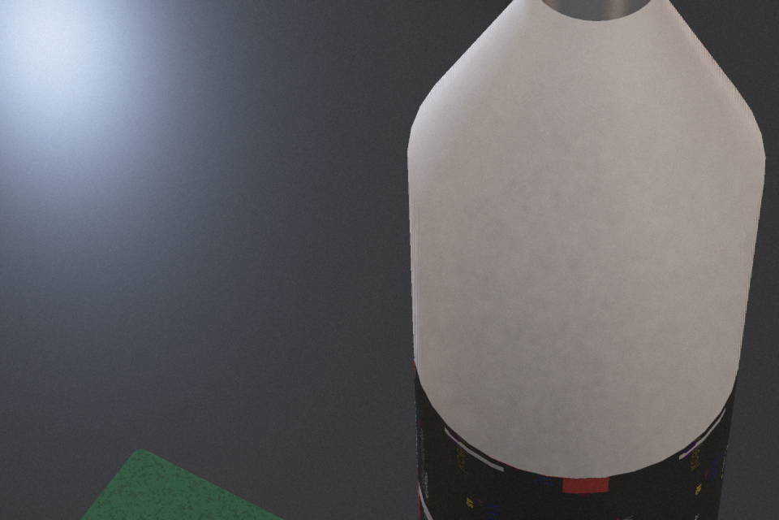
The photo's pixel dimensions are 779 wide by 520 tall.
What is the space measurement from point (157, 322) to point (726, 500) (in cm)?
20.8

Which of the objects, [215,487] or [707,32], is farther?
[707,32]

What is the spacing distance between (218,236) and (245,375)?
63 mm

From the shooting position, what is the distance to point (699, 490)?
0.686 metres

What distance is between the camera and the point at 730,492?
0.834m

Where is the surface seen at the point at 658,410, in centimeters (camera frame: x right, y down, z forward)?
(6.8, 3.8, 63.8)

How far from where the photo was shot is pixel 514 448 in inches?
25.61

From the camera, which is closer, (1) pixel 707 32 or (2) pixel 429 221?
(2) pixel 429 221

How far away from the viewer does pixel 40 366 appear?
87.4cm

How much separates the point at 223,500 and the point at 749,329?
0.653 ft

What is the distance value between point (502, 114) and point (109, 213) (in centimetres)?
35.5

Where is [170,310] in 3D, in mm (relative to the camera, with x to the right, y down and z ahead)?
(-77, 18, 888)

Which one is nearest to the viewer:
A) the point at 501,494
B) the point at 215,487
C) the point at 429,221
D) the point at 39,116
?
the point at 429,221

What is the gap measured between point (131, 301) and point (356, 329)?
8.1cm

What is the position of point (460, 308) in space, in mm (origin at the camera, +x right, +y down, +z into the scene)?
(17, 12, 620)

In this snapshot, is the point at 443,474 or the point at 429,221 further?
the point at 443,474

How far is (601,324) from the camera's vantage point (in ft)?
1.978

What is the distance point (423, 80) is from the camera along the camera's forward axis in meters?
0.953

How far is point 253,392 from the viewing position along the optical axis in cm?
86.5

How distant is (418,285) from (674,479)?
3.55 inches

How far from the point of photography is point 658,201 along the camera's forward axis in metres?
0.587

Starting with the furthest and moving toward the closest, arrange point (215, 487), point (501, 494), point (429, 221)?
point (215, 487), point (501, 494), point (429, 221)

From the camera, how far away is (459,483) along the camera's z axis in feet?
2.236
